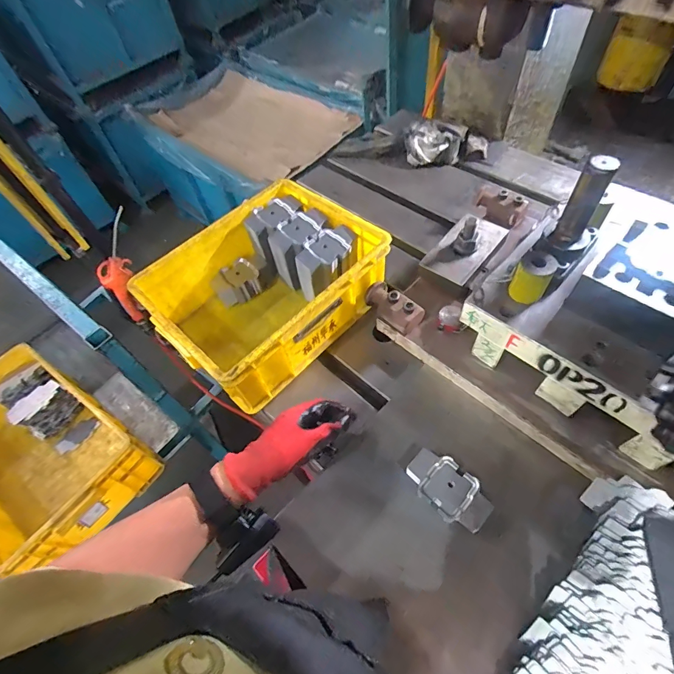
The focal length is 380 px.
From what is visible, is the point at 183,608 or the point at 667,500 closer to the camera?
the point at 183,608

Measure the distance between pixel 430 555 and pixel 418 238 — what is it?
575 mm

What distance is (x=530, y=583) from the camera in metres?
0.439

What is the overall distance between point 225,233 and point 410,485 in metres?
0.518

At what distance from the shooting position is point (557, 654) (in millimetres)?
391

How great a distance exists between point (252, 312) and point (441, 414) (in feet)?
1.238

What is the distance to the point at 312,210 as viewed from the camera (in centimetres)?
69.1

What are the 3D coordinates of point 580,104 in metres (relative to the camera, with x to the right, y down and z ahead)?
(1.015, -0.969, 1.595)

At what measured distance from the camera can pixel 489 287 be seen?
51.9 centimetres

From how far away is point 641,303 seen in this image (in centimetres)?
42.8

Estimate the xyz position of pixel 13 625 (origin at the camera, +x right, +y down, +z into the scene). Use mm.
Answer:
(-162, 144, 191)

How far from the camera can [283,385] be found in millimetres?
616

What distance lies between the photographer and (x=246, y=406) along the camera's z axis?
605 mm

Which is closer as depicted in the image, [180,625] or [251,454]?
[180,625]

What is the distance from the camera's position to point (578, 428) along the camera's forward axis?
510 millimetres

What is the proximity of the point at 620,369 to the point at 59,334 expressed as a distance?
2.030 metres

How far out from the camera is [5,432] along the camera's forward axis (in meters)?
1.427

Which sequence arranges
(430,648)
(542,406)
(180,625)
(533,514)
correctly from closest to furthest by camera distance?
(180,625)
(430,648)
(533,514)
(542,406)

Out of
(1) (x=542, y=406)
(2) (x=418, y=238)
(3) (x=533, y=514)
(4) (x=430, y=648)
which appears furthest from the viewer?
(2) (x=418, y=238)

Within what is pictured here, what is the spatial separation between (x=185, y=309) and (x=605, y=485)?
692 mm

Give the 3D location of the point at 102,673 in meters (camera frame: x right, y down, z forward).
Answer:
(-0.115, 0.164, 0.187)

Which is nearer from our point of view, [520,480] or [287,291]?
[520,480]

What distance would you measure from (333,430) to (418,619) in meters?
0.231
